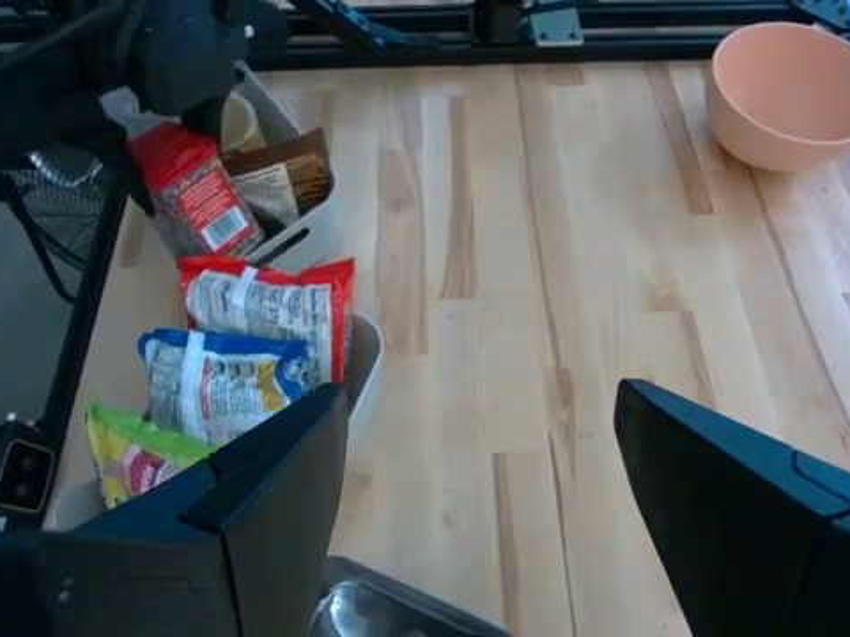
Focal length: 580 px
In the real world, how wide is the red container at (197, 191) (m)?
0.052 meters
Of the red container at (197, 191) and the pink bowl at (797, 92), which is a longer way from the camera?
the pink bowl
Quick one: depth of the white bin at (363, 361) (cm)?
40.0 centimeters
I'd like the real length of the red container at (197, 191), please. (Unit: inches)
3.4 inches
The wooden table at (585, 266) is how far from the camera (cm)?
49.8 centimeters
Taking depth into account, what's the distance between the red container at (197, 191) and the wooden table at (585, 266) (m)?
0.310 meters
